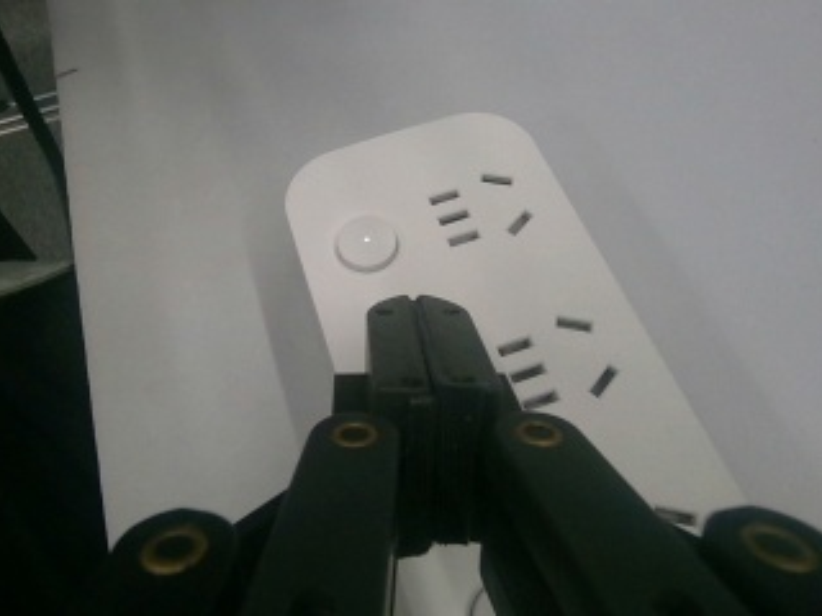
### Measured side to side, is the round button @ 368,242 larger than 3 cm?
Nope

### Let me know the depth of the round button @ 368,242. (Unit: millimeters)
The camera is 135 mm from the round button @ 368,242.

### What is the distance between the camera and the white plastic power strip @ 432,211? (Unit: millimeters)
About 139 mm.

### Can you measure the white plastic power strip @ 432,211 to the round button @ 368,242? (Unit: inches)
Best guess: 0.7 in.

